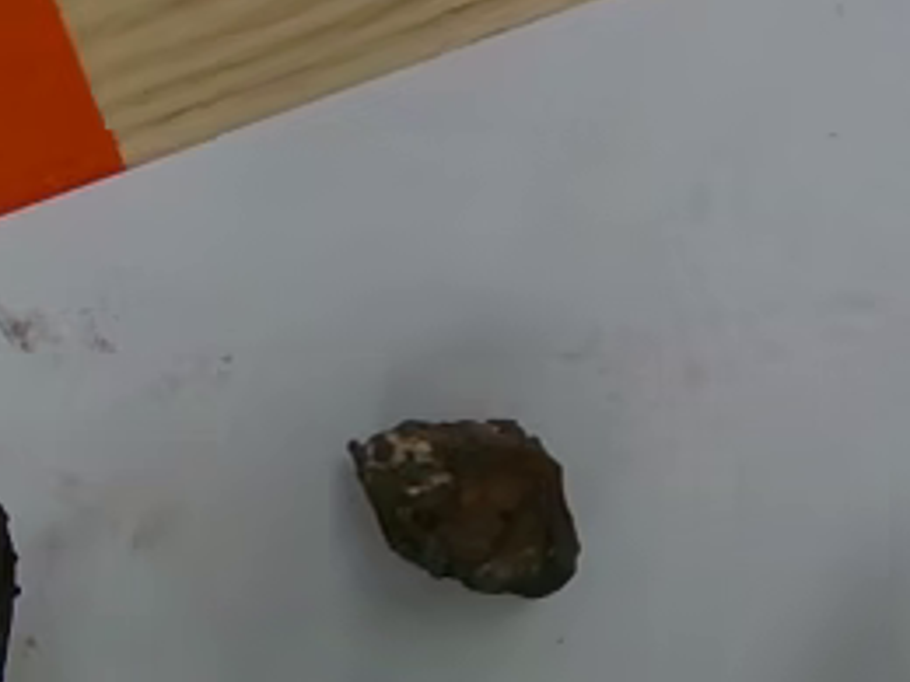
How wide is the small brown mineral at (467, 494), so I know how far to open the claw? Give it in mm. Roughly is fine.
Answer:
21 mm
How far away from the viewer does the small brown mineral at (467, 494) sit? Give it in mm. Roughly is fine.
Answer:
147 mm
